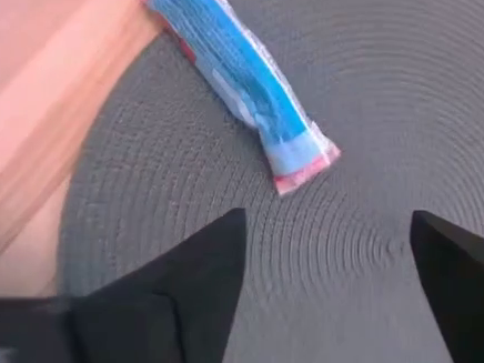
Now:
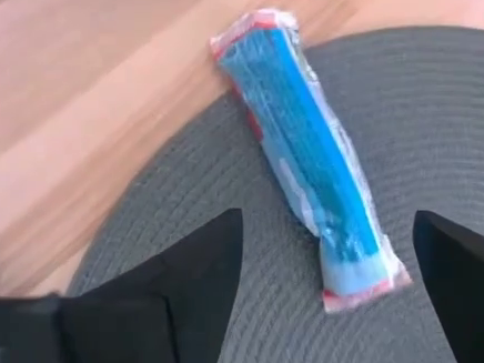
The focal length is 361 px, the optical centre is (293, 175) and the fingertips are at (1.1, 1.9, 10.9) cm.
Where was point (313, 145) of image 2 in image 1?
[234, 51]
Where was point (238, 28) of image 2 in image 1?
out of view
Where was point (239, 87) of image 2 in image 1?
[168, 21]
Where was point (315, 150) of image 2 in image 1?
[237, 55]
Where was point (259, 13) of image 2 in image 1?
out of view
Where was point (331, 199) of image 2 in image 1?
[258, 92]
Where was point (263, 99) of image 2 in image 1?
[188, 24]
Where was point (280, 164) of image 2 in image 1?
[213, 74]
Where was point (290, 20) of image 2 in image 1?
out of view
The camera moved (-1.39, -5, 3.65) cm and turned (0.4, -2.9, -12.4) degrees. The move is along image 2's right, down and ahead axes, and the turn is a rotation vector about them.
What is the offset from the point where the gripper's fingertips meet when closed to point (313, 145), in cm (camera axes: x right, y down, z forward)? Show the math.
Match in image 1: (234, 51)
Lens distortion: small
Corrected for the turn = (234, 51) rotated by (-0.4, 2.9, 12.4) degrees = (280, 47)
Parallax in y = 47 − 145 = -98 px
Pixels from centre = 47 − 175 = -128 px
Depth = (focal length × move down − pixels from centre × move ahead) ÷ parallax = (361 × (-5) − (-128) × 3.65) ÷ (-98) = (-1805 − (-467.2)) ÷ (-98) = -1337.8 ÷ (-98) = 13.7 cm
Right of the camera = (x − centre x) × depth ÷ focal length = (313 − 293) × 13.7 ÷ 361 = 0.8 cm
Down from the camera = (y − centre y) × depth ÷ focal length = (145 − 175) × 13.7 ÷ 361 = -1.1 cm
Offset = (right, down, depth) − fingertips = (0.8, -1.1, 13.7) − (1.1, 1.9, 10.9) = (-0.3, -3.0, 2.8) cm
Between the fingers? no
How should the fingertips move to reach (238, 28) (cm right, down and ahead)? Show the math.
Match in image 1: out of view, so can't triangulate
Depth by eye ≈ 14.2 cm
Right of the camera = (x − centre x) × depth ÷ focal length = (238 − 293) × 14.2 ÷ 361 = -2.2 cm
Down from the camera = (y − centre y) × depth ÷ focal length = (28 − 175) × 14.2 ÷ 361 = -5.8 cm
Offset = (right, down, depth) − fingertips = (-2.2, -5.8, 14.2) − (1.1, 1.9, 10.9) = (-3.3, -7.7, 3.3) cm
Between the fingers? no
